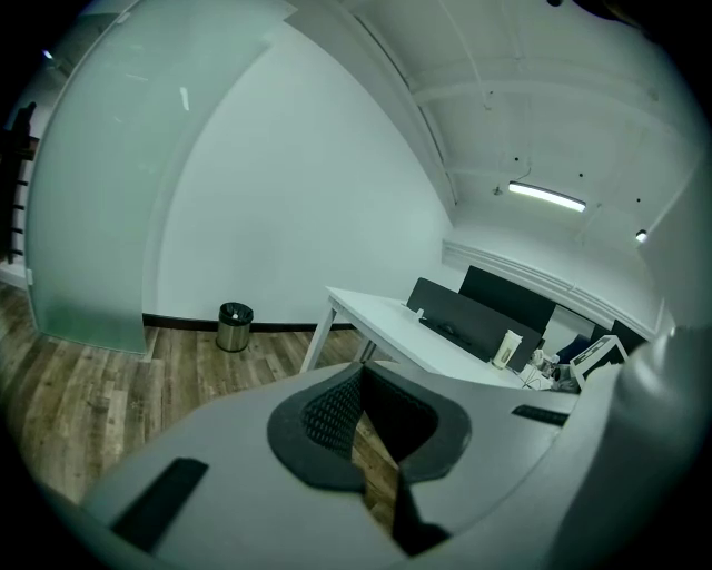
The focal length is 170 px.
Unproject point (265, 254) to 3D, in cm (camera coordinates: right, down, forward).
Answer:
(-70.2, -22.1, 117.1)

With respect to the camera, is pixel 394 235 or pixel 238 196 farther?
pixel 394 235

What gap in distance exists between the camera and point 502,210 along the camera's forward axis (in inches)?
112.67

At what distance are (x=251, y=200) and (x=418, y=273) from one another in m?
2.751

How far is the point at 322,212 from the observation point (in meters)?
1.347

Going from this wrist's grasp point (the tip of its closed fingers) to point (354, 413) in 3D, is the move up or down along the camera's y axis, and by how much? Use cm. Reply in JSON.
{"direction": "down", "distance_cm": 2.7}

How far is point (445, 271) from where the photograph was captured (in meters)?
3.597

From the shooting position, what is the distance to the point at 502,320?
0.754 meters

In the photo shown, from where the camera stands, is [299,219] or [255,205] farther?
[299,219]

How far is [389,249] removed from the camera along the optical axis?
84.43 inches

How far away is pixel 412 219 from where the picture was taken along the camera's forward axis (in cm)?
226.3

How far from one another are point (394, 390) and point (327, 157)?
156.4 cm

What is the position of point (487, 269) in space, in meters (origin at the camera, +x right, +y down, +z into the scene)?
(2.673, -0.279, 2.956)

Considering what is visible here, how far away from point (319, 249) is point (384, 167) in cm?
113.7

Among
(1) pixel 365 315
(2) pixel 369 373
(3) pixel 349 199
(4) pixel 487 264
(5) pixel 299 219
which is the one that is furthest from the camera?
(4) pixel 487 264

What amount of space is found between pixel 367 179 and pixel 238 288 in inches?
59.76

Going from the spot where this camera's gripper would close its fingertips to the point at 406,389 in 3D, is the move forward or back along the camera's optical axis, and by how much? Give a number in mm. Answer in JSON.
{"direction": "back", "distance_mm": 37}

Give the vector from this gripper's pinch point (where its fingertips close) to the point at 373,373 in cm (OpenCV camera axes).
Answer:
(0.1, 0.2, -1.5)

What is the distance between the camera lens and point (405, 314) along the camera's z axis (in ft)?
3.316

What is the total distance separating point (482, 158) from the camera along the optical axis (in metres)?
2.085

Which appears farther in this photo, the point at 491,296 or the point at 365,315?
the point at 491,296

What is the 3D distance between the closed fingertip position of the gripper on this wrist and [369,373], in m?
0.013

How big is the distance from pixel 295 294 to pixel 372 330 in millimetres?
1062

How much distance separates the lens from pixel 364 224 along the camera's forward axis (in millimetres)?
1711

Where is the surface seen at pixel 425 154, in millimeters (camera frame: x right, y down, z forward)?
(1008, -1933, 2045)

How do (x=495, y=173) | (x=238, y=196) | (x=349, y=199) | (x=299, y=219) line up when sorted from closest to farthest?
(x=238, y=196), (x=299, y=219), (x=349, y=199), (x=495, y=173)

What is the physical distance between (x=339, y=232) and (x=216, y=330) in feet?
4.461
